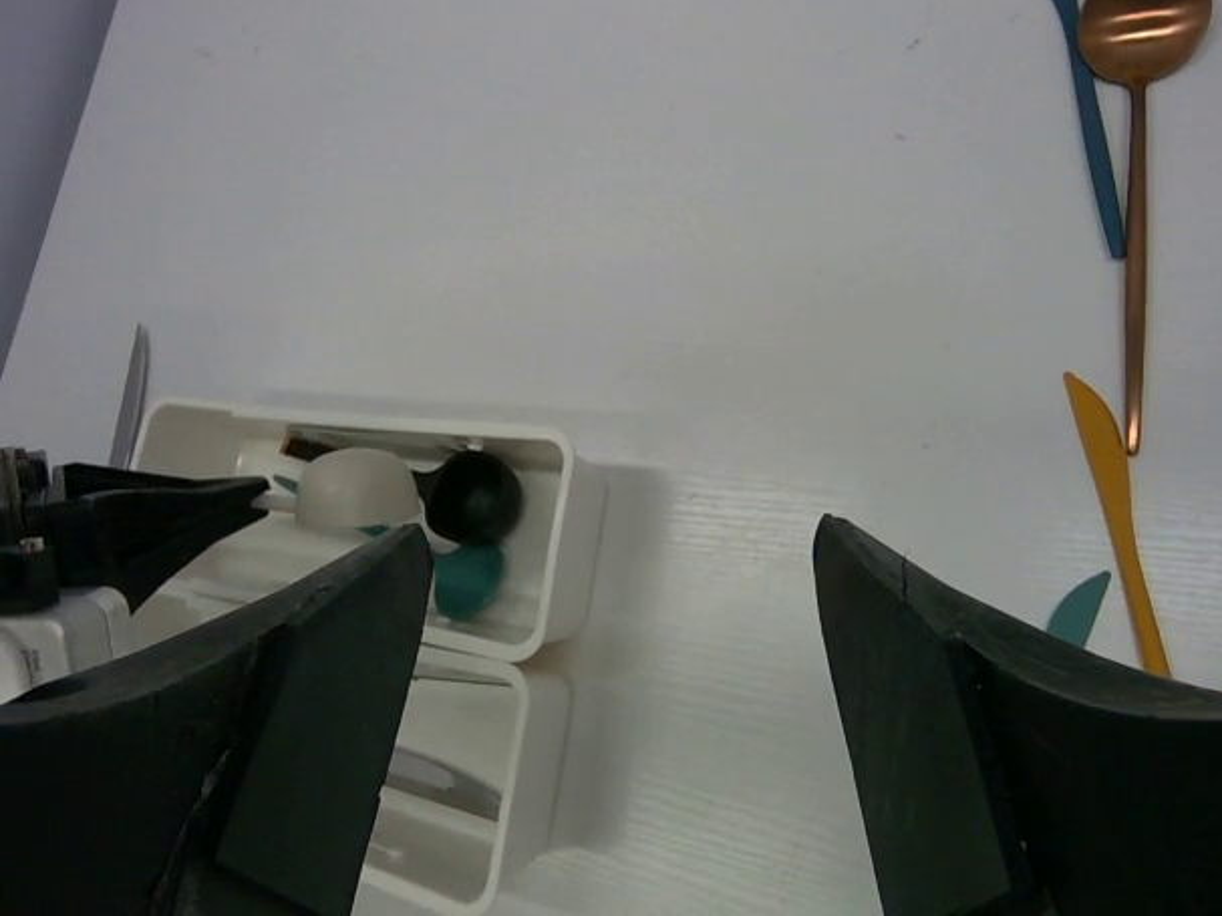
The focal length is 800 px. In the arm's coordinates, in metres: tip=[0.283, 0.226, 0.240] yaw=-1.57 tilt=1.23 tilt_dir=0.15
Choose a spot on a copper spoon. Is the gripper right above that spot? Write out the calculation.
Copper spoon: at (1148, 11)
Going straight down, the gripper lands at: (831, 630)
Error right in the image ≈ 0.157 m
Error up in the image ≈ 0.239 m
Image right, in the arm's axes = (cos(yaw), sin(yaw)) = (cos(-1.57), sin(-1.57)) = (0.001, -1.000)
Image up, in the arm's axes = (-sin(yaw), cos(yaw)) = (1.000, 0.001)
Move = error right · image right + error up · image up = 0.157 · (0.001, -1.000) + 0.239 · (1.000, 0.001) = (0.239, -0.157) m
Target = tip + move = (0.283, 0.226) + (0.239, -0.157) = (0.522, 0.069) m
Distance to move = √(0.239² + (-0.157)²) = 0.286 m
Lined up (within 0.02 m)? 0.286 ≥ 0.02, so no
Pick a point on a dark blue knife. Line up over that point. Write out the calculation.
Dark blue knife: at (1090, 119)
Going straight down, the gripper lands at: (831, 630)
Error right in the image ≈ 0.132 m
Error up in the image ≈ 0.208 m
Image right, in the arm's axes = (cos(yaw), sin(yaw)) = (cos(-1.57), sin(-1.57)) = (0.001, -1.000)
Image up, in the arm's axes = (-sin(yaw), cos(yaw)) = (1.000, 0.001)
Move = error right · image right + error up · image up = 0.132 · (0.001, -1.000) + 0.208 · (1.000, 0.001) = (0.208, -0.132) m
Target = tip + move = (0.283, 0.226) + (0.208, -0.132) = (0.491, 0.094) m
Distance to move = √(0.208² + (-0.132)²) = 0.246 m
Lined up before moving (within 0.02 m)? 0.246 ≥ 0.02, so no
